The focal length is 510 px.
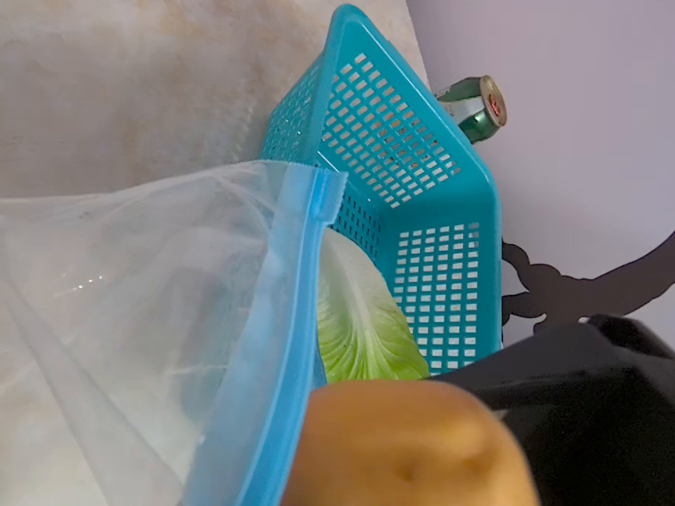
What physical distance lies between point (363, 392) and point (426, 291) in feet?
1.367

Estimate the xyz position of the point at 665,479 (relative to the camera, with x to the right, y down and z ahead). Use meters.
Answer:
(0.077, 0.052, 0.150)

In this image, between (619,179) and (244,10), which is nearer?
(244,10)

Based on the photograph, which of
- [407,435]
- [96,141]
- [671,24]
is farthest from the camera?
[671,24]

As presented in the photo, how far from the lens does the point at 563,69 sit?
2.433ft

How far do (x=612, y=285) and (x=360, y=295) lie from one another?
491 millimetres

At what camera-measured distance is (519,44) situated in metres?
0.762

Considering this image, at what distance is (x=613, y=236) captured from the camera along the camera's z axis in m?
0.737

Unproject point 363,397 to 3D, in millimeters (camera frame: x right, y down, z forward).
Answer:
(5, 30, 119)

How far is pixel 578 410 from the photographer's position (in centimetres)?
16.4

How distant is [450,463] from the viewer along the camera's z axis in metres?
0.109

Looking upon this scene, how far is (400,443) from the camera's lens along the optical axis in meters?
0.110

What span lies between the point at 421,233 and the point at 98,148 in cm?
35.1

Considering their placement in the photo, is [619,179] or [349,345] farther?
[619,179]

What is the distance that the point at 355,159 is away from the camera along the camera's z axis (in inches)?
20.74

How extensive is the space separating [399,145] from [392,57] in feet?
0.293

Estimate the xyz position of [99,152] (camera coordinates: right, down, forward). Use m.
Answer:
(-0.162, -0.065, 0.318)

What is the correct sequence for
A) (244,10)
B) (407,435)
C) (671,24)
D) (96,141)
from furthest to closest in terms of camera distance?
(671,24) → (244,10) → (96,141) → (407,435)

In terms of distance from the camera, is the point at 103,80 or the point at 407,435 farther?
the point at 103,80

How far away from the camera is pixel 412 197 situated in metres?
0.570

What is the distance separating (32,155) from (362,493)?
27.8 centimetres

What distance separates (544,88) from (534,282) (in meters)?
0.242

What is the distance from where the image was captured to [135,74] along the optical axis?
14.00 inches
